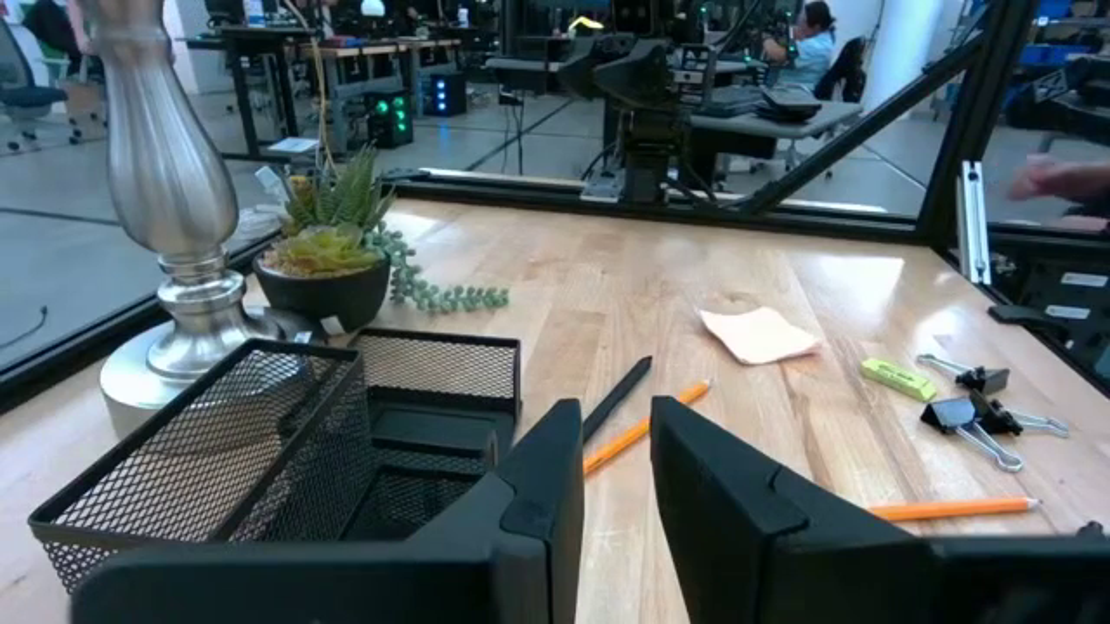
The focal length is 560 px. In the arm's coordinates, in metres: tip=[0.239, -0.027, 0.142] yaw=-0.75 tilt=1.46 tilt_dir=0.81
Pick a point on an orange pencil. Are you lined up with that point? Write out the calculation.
Orange pencil: at (696, 390)
Where the gripper would land if lowered straight down: below the picture
Offset right in the picture ≈ 0.093 m
Offset up in the picture ≈ 0.237 m
Picture right, in the arm's axes = (cos(yaw), sin(yaw)) = (cos(-0.75), sin(-0.75)) = (0.732, -0.682)
Picture up, in the arm's axes = (-sin(yaw), cos(yaw)) = (0.682, 0.732)
Move = offset right × picture right + offset up × picture up = 0.093 × (0.732, -0.682) + 0.237 × (0.682, 0.732) = (0.230, 0.110) m
Goal = tip + move = (0.239, -0.027) + (0.230, 0.110) = (0.469, 0.083) m
Length of the move = √(0.230² + 0.110²) = 0.255 m
Lined up (within 0.02 m)? 0.255 ≥ 0.02, so no
